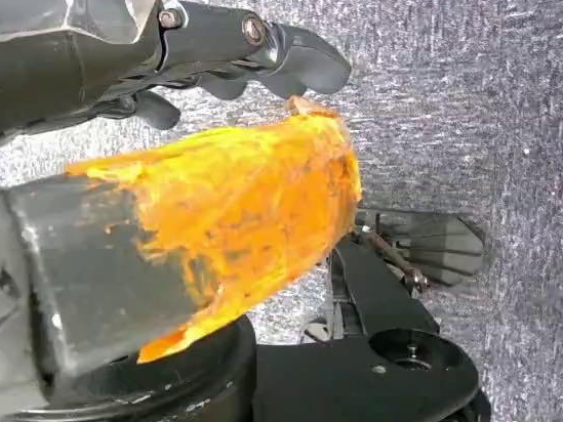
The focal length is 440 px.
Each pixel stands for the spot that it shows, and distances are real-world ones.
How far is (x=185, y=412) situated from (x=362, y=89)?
1.645 ft

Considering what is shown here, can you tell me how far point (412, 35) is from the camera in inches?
20.73

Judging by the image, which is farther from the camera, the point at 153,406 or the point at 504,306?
the point at 504,306

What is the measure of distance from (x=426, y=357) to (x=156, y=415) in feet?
0.579

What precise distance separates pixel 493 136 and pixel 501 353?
0.251 meters

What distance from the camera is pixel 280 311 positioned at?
2.178ft

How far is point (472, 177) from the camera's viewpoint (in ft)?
1.716

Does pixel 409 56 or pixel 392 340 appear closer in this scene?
pixel 392 340

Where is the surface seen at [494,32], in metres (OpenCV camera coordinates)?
(0.224, -0.190, 0.493)

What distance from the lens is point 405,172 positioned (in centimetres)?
55.2

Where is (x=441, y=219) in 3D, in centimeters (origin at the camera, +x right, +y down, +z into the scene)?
(18.4, 1.0, 53.3)

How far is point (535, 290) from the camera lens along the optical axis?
511 mm

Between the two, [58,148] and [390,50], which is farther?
[58,148]

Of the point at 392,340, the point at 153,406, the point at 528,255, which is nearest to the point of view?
the point at 153,406

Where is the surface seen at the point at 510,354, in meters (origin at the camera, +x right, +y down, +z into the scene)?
(0.261, 0.167, 0.531)

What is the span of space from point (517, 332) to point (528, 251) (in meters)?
0.095

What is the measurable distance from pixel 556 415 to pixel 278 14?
0.585m

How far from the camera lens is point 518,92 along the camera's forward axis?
49.4cm

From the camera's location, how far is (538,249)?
0.504 m

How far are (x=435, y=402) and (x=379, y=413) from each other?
3.0 centimetres

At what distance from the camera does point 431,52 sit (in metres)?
0.522

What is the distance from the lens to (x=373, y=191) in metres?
0.571

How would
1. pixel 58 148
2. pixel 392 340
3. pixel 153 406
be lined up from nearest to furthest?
pixel 153 406, pixel 392 340, pixel 58 148
